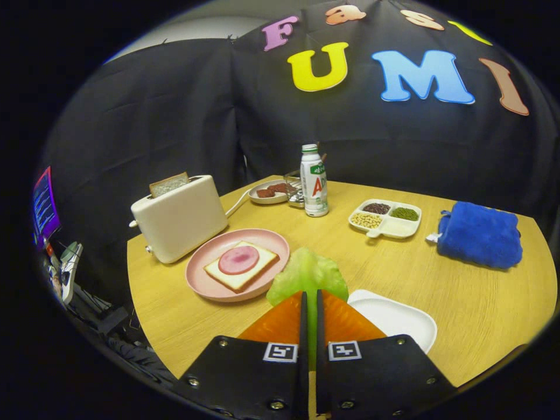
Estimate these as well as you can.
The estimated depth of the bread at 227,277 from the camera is 287 mm.
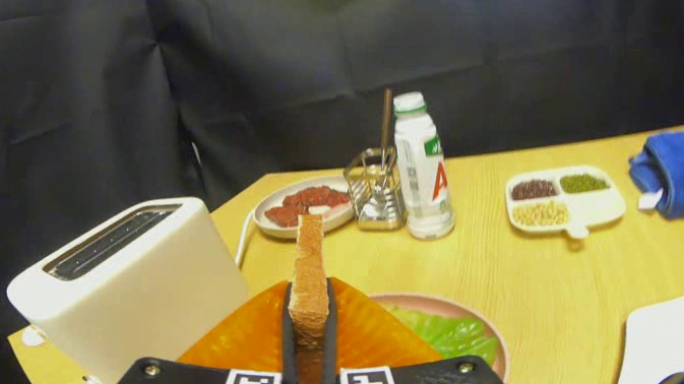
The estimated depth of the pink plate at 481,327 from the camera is 221 mm.
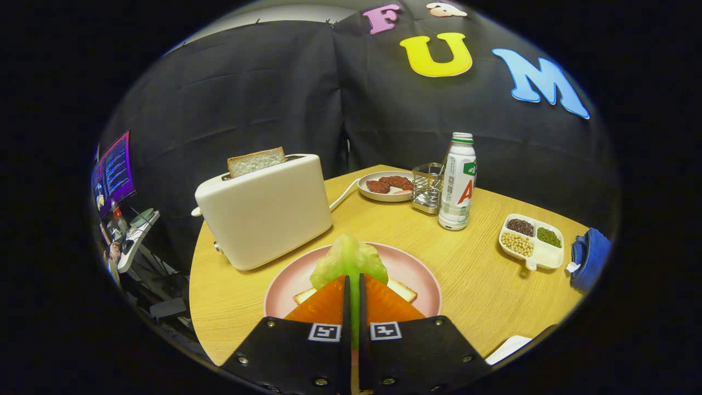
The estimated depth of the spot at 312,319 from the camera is 70 mm.
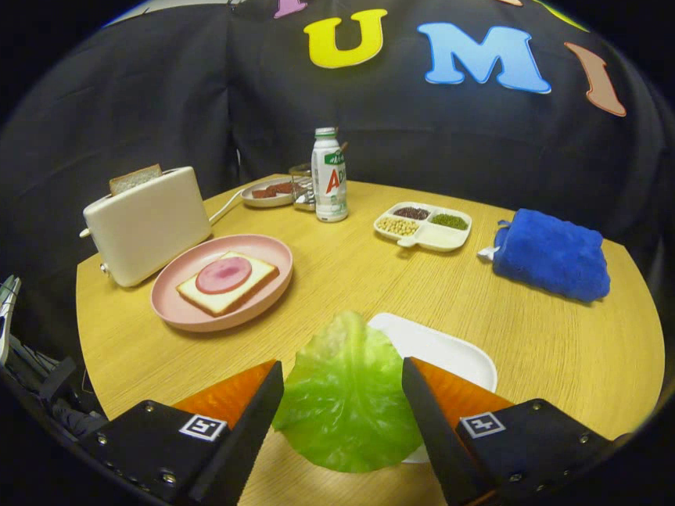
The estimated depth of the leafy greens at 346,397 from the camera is 134 mm.
